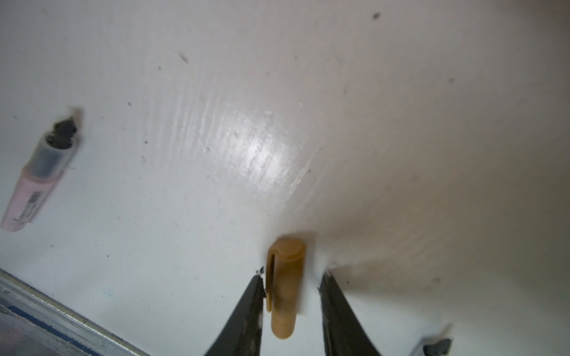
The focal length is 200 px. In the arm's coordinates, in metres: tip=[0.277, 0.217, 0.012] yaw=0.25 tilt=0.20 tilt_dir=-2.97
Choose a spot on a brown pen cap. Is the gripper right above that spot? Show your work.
Brown pen cap: at (286, 254)
Where the gripper would land: (290, 286)
Offset right in the image ≈ -0.001 m
Offset up in the image ≈ 0.021 m
Image right, in the arm's axes = (cos(yaw), sin(yaw)) = (cos(0.25), sin(0.25)) = (0.969, 0.247)
Image up, in the arm's axes = (-sin(yaw), cos(yaw)) = (-0.247, 0.969)
Move = offset right × image right + offset up × image up = -0.001 × (0.969, 0.247) + 0.021 × (-0.247, 0.969) = (-0.006, 0.020) m
Goal = tip + move = (0.277, 0.217) + (-0.006, 0.020) = (0.271, 0.237) m
Distance to move = √((-0.006)² + 0.020²) = 0.021 m
Lined up (within 0.02 m)? 0.021 ≥ 0.02, so no
